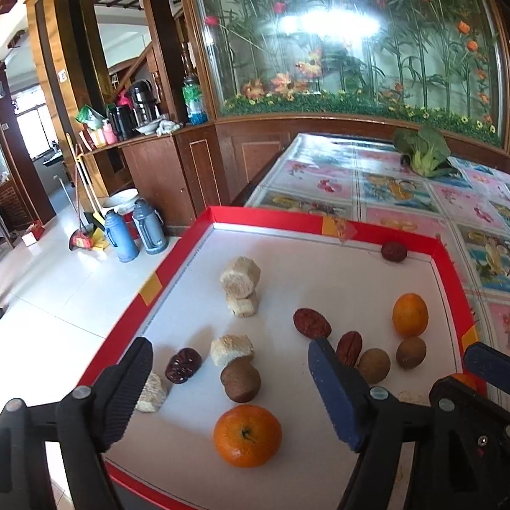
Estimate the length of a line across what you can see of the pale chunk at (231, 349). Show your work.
Real size ≈ 2.7 cm
Opposite edges: (210, 356), (251, 343)
Apparent size = √((251 - 210)² + (356 - 343)²) = 43 px
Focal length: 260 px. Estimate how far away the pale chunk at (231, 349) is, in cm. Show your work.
Depth = focal length × real size / apparent size = 260 × 2.7 / 43 = 16.3 cm
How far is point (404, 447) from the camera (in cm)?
10.1
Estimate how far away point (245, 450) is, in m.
0.100
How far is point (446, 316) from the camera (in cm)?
16.3
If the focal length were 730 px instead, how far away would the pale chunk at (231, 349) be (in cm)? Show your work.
Depth = focal length × real size / apparent size = 730 × 2.7 / 43 = 45.8 cm
